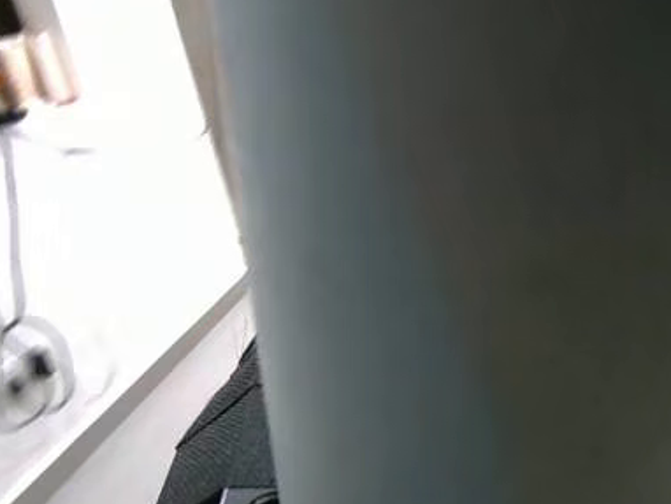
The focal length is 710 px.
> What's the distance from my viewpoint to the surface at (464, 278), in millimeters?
48
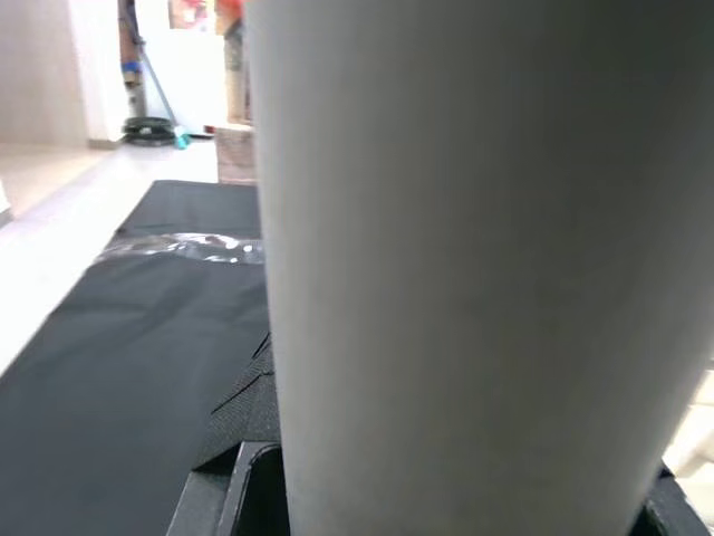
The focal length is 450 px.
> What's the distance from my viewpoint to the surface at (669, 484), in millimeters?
65
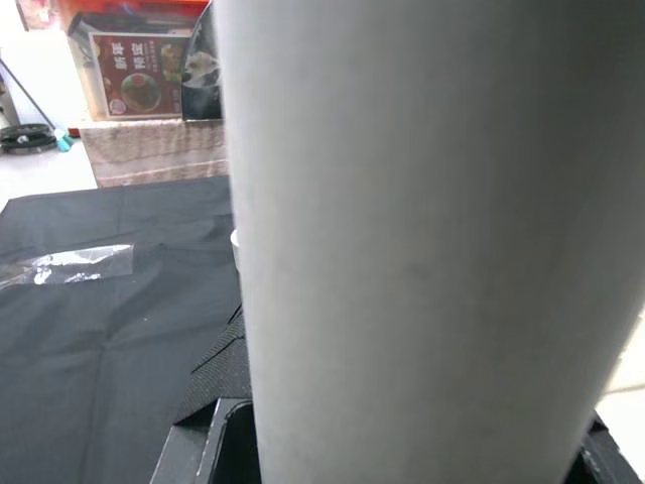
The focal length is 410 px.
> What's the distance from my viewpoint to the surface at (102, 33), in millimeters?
875
